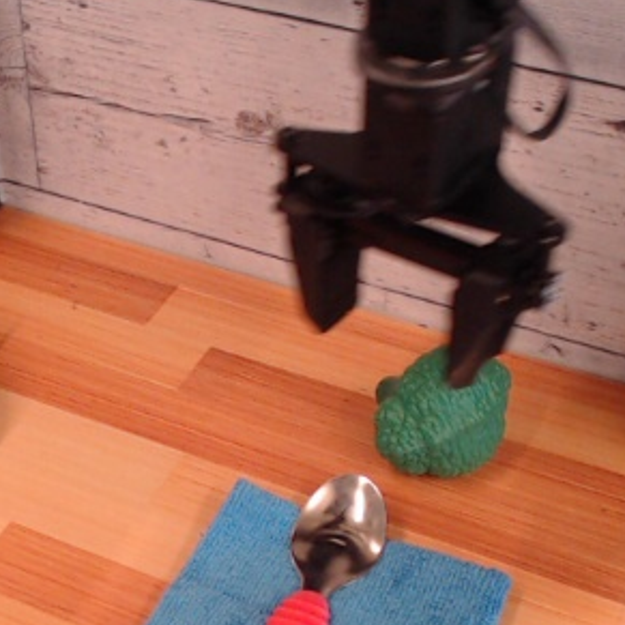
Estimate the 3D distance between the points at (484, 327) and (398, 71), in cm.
8.6
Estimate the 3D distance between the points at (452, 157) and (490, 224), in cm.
2.3
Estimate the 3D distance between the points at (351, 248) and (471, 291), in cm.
6.4
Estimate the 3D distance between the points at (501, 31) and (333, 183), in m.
0.074
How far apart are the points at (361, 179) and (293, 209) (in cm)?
3.0
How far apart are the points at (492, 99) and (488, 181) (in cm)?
2.4
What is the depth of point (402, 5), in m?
0.363
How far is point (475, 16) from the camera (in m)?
0.366
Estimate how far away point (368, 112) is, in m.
0.393
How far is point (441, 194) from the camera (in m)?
0.400
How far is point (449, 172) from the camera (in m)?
0.398
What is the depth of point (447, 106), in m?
0.377
